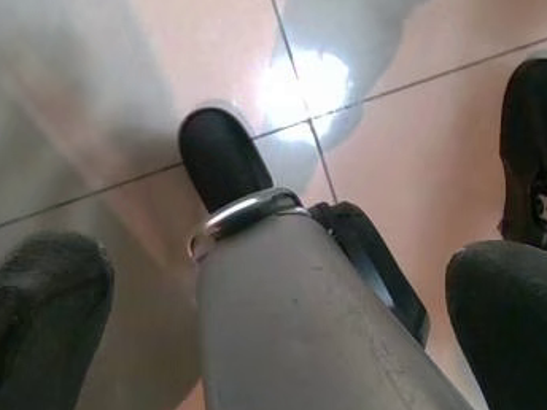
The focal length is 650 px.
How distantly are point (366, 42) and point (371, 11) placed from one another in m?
0.028

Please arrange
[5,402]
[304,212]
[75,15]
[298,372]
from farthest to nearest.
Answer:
1. [75,15]
2. [304,212]
3. [298,372]
4. [5,402]

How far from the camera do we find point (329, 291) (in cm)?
18.6

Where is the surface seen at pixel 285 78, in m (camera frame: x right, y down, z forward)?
(0.010, -0.120, 0.611)

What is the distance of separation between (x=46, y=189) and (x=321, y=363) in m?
0.514

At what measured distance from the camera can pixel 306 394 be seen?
14.5 centimetres

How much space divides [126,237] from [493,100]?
0.385 metres

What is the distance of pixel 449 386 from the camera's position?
148 millimetres

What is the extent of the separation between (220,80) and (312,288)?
0.440 m

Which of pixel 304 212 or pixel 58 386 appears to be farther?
pixel 304 212

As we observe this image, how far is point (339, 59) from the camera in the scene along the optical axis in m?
0.612

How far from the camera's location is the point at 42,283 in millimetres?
78

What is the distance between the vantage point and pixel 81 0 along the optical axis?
0.561 m

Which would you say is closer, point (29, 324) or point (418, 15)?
point (29, 324)

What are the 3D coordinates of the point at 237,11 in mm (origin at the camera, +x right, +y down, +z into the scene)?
(-34, -179, 589)

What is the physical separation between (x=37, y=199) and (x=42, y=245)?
1.801 ft

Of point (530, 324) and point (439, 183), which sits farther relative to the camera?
point (439, 183)

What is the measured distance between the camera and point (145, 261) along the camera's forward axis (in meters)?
0.636

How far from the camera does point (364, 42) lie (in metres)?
0.611

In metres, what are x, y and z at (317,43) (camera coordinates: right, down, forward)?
(0.040, -0.152, 0.607)

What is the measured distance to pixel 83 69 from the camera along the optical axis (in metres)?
0.575

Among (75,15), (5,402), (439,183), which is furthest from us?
(439,183)

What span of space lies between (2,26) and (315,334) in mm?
506
